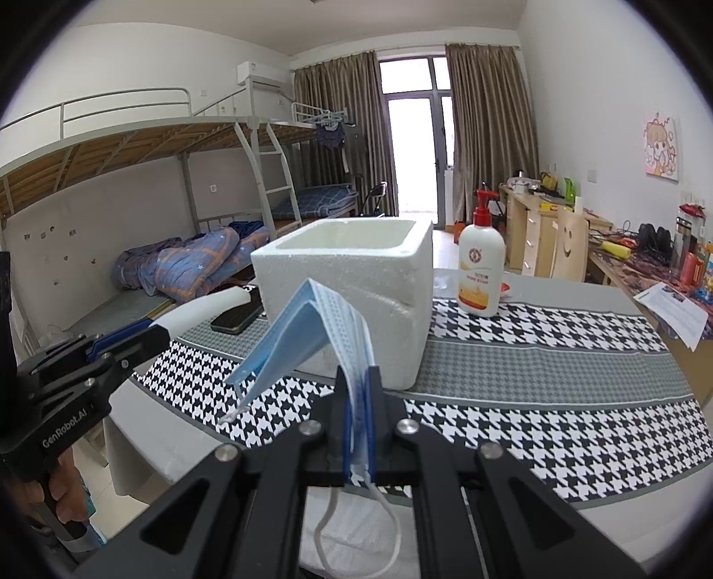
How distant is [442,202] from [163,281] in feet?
11.10

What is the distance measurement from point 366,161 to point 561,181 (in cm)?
246.2

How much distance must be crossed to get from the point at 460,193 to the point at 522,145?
1.10 m

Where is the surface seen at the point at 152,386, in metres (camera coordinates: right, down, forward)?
(-0.315, 0.127, 0.318)

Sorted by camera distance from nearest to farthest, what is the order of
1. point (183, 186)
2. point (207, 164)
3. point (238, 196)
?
point (183, 186), point (207, 164), point (238, 196)

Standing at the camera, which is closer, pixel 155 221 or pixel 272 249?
pixel 272 249

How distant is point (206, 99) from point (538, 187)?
11.560 feet

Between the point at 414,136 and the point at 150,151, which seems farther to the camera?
the point at 414,136

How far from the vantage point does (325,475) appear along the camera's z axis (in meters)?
0.06

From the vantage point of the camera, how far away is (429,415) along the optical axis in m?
0.26

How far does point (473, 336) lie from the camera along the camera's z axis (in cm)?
36.7

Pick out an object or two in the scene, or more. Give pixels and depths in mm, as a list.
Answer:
- houndstooth cloth (535, 423): 221 mm
- pump bottle (481, 267): 369 mm
- folded blue face mask (308, 330): 142 mm

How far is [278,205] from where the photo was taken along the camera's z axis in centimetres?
328.9

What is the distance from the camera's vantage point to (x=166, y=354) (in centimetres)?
39.2

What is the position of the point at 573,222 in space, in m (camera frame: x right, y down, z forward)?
(0.784, -0.294, 0.730)

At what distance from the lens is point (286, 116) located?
3.20 meters

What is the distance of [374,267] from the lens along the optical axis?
0.757 ft

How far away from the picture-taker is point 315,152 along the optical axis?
353.6cm
